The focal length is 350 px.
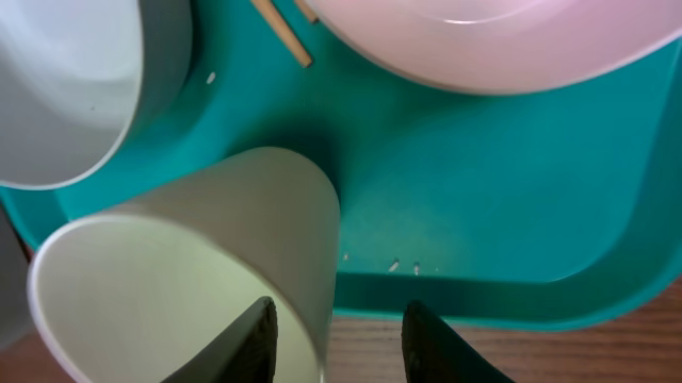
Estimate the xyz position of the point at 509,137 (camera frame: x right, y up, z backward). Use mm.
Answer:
(67, 20, -135)

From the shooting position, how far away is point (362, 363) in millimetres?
198

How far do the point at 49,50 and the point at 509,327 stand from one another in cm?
23.5

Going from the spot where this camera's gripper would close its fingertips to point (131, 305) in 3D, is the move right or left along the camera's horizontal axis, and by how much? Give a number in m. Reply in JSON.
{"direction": "left", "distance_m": 0.067}

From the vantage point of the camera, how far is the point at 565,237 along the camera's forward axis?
147mm

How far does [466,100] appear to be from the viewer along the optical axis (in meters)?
0.132

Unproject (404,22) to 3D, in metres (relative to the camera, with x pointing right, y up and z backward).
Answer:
(0.021, 0.054, -0.111)

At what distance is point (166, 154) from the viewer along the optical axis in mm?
164

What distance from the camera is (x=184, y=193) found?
3.66 inches

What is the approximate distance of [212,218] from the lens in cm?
8.2

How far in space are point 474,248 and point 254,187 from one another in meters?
0.104

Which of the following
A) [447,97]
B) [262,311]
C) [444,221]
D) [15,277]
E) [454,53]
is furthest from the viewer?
[15,277]

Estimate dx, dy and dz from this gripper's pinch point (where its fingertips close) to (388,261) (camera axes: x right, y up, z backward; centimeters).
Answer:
(2.4, 0.1, -7.1)

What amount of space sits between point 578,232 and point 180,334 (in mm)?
162

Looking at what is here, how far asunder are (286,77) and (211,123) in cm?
4.1

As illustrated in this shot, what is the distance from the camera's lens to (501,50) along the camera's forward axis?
108mm

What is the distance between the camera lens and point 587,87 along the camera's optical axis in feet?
0.406

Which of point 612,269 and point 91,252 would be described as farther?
point 612,269

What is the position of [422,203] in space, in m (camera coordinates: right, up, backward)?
(0.037, -0.006, -0.152)

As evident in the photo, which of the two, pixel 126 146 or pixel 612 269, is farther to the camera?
pixel 126 146

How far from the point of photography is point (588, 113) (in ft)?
0.416

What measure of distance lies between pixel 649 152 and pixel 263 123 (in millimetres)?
150

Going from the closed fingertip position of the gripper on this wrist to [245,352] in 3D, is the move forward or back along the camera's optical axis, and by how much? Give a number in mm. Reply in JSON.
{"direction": "back", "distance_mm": 27}

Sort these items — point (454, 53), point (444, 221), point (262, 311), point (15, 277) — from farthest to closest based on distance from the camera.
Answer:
point (15, 277), point (444, 221), point (454, 53), point (262, 311)

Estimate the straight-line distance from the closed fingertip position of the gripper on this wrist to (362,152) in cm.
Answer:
7.3

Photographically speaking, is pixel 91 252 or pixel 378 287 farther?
pixel 378 287

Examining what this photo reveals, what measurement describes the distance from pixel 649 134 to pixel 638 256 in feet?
0.161
